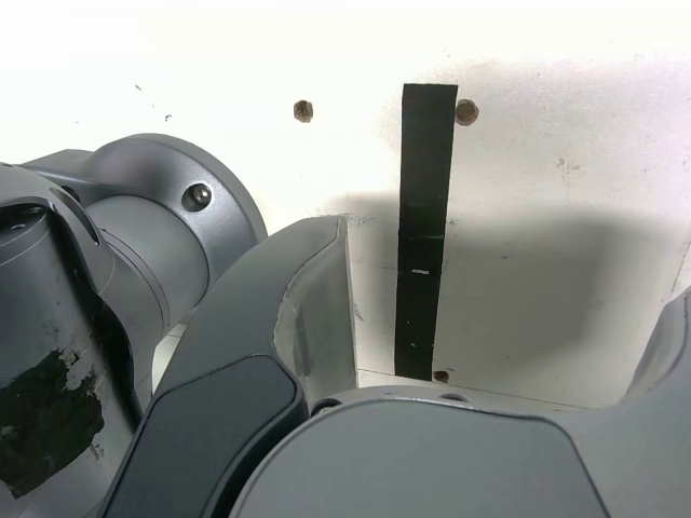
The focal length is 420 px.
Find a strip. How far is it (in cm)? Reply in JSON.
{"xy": [422, 227], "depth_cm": 18.3}
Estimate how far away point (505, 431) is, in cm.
5.5
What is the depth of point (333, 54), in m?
0.158
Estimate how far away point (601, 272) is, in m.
0.173
